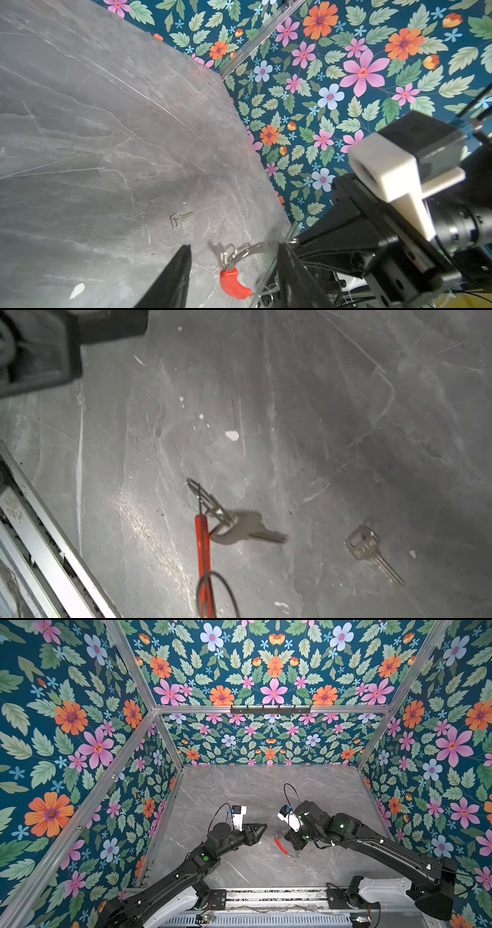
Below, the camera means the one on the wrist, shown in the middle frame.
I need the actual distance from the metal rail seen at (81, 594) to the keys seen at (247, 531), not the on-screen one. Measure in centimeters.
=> Around 17.6 centimetres
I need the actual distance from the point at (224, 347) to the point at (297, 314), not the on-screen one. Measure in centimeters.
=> Around 7.3 centimetres
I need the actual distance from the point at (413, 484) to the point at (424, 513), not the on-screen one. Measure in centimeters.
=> Around 2.3 centimetres
